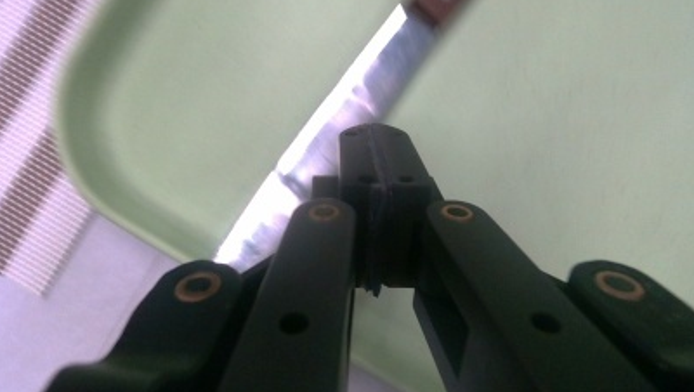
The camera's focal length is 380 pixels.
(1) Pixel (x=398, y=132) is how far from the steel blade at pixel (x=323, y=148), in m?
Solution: 0.023
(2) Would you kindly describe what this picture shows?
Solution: A black robotic gripper is positioned over a knife lying on a light green tray, with part of a striped cloth or mat visible at the left.
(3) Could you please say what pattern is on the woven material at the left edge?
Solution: It has brown and whitish stripes.
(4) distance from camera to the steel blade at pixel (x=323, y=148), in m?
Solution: 0.115
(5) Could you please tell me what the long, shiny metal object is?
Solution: It is a knife.
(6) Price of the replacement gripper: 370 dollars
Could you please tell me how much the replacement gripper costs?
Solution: 370 dollars
